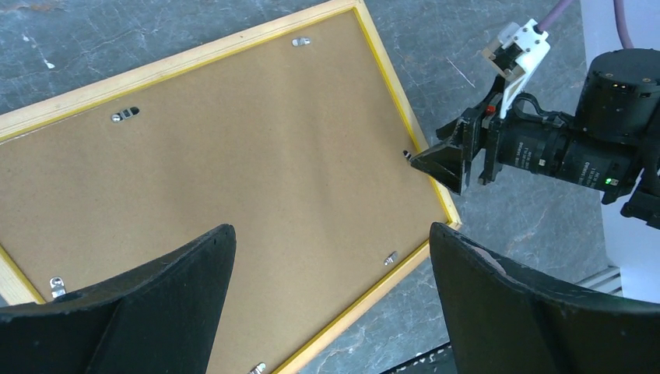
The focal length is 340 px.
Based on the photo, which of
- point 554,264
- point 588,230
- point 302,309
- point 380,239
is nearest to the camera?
point 302,309

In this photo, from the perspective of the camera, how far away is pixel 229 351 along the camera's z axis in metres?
0.335

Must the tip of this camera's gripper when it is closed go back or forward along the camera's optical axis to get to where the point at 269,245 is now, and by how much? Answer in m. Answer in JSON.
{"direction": "forward", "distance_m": 0.207}

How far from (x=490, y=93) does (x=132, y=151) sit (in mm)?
358

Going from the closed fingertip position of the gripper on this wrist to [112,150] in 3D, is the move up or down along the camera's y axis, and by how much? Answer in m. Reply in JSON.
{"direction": "up", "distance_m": 0.052}

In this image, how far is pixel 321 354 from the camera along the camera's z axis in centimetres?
38.9

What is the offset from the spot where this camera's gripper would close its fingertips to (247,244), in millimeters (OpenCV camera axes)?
(-89, 39, 196)

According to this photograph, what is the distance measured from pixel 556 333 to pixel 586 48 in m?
0.859

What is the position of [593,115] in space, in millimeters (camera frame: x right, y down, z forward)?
(212, -60, 274)

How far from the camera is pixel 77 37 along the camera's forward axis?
0.290 metres

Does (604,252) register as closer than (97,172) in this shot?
No

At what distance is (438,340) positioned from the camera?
471mm

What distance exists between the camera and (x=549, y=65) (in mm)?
620

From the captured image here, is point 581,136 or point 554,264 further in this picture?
point 554,264

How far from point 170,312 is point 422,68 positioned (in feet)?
1.526

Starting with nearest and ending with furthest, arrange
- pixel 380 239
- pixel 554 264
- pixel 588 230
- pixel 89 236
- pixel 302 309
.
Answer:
1. pixel 89 236
2. pixel 302 309
3. pixel 380 239
4. pixel 554 264
5. pixel 588 230

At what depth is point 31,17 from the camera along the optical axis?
10.88 inches

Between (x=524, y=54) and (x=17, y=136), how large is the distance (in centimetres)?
42.2

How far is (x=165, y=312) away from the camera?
3.41 inches

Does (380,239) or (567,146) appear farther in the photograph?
(380,239)

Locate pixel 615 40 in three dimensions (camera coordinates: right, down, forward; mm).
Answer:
(554, -292, 660)

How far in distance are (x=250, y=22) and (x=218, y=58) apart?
0.060m

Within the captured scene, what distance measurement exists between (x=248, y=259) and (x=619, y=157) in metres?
0.354

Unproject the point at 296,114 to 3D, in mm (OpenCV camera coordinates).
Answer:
(-43, -83, 376)

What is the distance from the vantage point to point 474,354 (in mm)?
100

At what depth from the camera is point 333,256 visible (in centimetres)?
39.2

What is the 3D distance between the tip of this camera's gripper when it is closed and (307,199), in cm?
23.2
